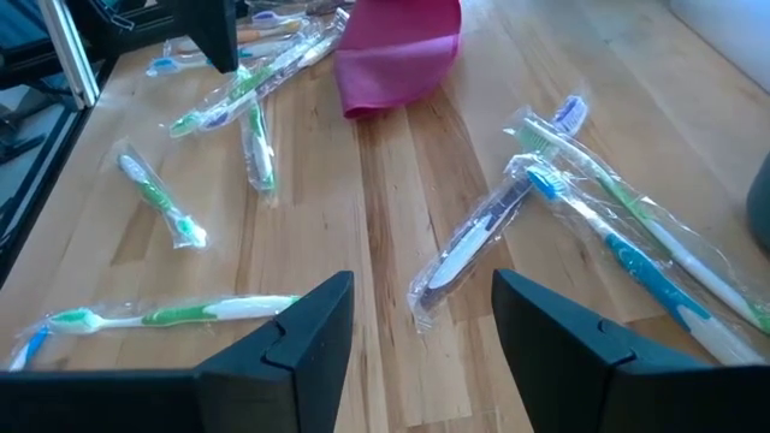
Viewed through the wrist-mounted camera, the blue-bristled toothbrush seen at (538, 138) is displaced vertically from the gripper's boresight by 0.011 meters up.
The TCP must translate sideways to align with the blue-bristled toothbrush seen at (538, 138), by 0.089 meters to the right.
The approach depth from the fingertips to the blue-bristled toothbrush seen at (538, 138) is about 0.173 meters.
